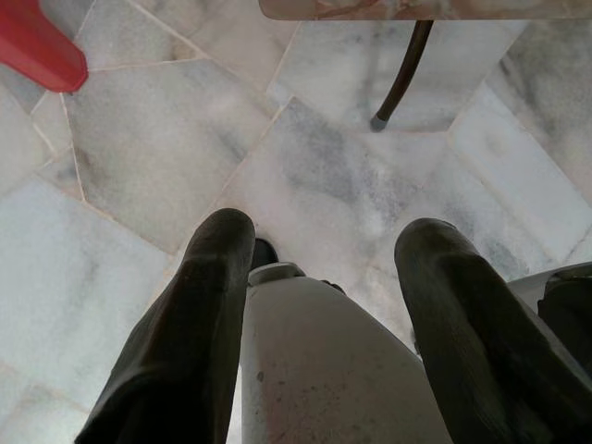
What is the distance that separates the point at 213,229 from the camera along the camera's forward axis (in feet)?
0.304

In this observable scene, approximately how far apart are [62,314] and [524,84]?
0.892 m

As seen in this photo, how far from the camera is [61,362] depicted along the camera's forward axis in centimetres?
60.9

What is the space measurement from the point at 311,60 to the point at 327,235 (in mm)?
301

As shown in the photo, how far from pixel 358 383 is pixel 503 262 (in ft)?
2.191

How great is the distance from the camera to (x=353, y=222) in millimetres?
648

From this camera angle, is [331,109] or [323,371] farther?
[331,109]

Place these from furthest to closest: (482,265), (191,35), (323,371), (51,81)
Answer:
(191,35), (51,81), (323,371), (482,265)

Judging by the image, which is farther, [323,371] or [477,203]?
[477,203]

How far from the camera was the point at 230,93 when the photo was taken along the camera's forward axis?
0.635 meters

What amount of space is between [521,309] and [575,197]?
2.573ft

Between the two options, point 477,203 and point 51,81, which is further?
point 477,203

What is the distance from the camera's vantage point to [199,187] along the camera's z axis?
626mm

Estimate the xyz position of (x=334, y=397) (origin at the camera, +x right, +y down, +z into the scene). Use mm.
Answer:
(10, 48, 104)

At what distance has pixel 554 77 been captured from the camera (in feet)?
2.264

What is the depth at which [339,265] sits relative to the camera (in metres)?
0.645

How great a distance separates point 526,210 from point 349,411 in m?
0.710

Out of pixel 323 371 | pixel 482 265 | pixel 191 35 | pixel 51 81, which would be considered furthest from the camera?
pixel 191 35

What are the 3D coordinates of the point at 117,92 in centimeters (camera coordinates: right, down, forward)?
(-29.5, -21.3, 62.3)

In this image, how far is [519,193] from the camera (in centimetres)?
67.8

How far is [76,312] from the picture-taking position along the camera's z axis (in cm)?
61.1

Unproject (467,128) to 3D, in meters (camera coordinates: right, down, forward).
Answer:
(0.306, -0.168, 0.672)

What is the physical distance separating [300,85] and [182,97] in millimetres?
198
